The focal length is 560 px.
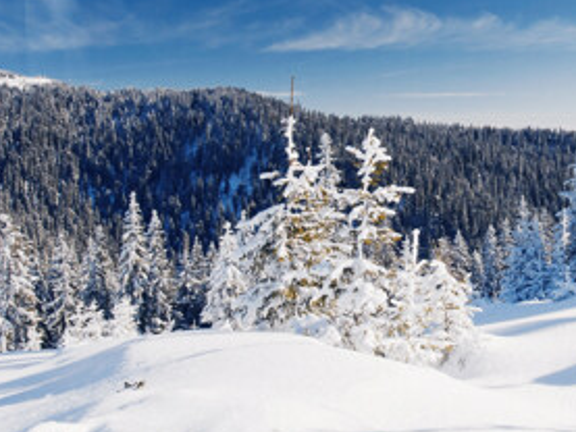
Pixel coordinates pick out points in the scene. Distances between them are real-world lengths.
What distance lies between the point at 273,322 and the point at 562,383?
810cm

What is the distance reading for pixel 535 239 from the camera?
4585cm

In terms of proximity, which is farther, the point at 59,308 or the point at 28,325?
the point at 59,308

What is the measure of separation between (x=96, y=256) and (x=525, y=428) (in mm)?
71229

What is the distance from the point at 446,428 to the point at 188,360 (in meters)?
4.52

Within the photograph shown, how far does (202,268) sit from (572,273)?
4678cm

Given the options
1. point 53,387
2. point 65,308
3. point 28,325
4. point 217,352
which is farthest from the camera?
point 65,308

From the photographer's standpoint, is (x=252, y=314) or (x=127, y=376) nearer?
(x=127, y=376)

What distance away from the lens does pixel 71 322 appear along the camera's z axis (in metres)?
59.1

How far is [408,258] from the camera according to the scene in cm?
1242

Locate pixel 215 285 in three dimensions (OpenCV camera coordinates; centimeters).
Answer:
(-408, 418, 3545)

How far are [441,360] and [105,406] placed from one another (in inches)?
295

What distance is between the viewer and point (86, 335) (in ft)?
168

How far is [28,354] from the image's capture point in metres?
24.3

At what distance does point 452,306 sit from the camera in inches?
478

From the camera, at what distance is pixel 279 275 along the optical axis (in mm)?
14903

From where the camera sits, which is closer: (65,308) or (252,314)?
(252,314)

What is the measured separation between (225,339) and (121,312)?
44336 mm

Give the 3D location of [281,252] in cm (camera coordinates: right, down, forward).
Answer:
(-6, 92, 1451)

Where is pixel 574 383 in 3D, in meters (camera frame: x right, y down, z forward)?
(4.86, 2.86, 8.82)

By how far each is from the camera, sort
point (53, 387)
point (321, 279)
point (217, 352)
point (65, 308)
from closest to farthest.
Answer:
point (217, 352), point (53, 387), point (321, 279), point (65, 308)

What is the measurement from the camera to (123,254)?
59.4m

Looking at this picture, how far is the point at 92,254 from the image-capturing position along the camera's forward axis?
71824mm
